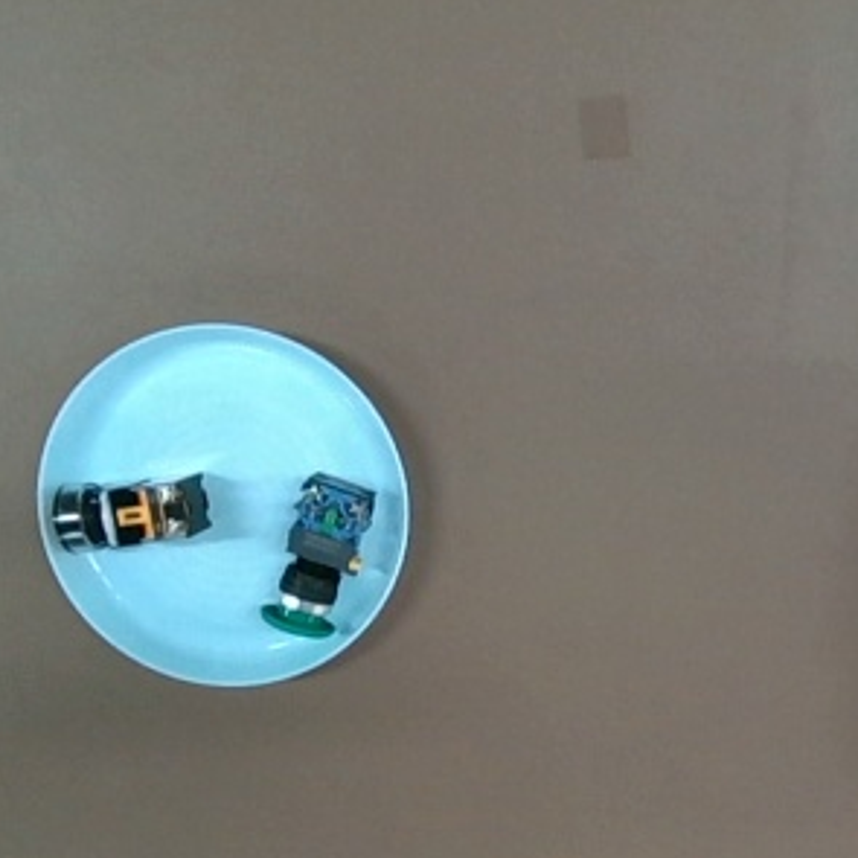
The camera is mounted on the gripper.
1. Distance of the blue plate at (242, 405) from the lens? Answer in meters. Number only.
0.572
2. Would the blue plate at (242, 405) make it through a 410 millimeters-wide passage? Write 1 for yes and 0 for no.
1
